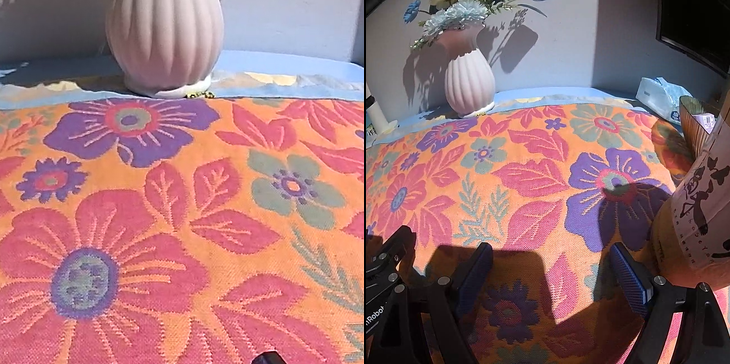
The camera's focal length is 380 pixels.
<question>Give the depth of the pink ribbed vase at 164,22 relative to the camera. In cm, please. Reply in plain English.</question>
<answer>It's roughly 24.9 cm from the lens.</answer>
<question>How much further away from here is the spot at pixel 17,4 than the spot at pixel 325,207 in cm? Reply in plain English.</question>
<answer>About 15.6 cm further away.</answer>
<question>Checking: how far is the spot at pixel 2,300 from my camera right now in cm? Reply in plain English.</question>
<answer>Looks like 13.9 cm.</answer>
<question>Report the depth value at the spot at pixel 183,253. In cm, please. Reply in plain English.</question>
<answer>About 16.6 cm from the camera.</answer>
